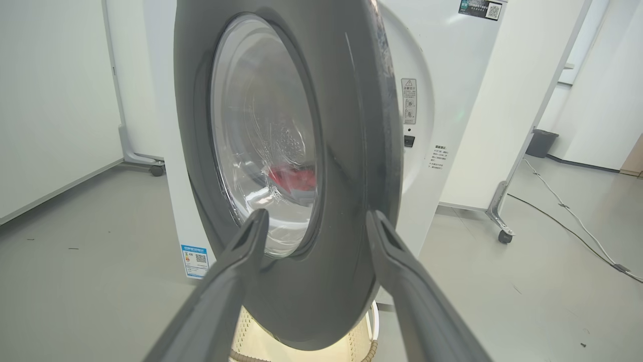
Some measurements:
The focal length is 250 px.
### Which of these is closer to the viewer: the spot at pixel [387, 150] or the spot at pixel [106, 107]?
the spot at pixel [387, 150]

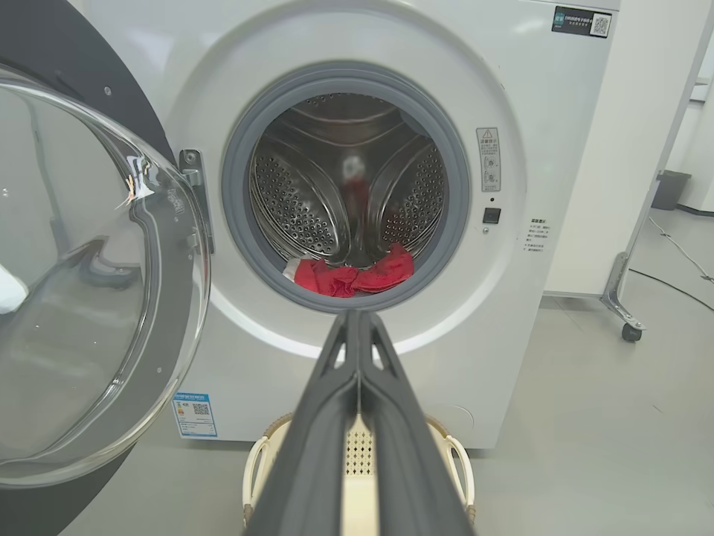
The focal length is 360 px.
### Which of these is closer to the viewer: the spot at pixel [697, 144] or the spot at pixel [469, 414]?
the spot at pixel [469, 414]

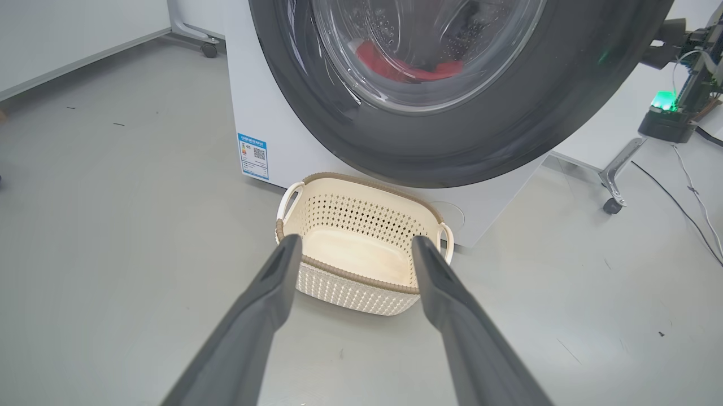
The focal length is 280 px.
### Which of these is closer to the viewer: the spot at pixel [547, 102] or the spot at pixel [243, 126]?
the spot at pixel [547, 102]

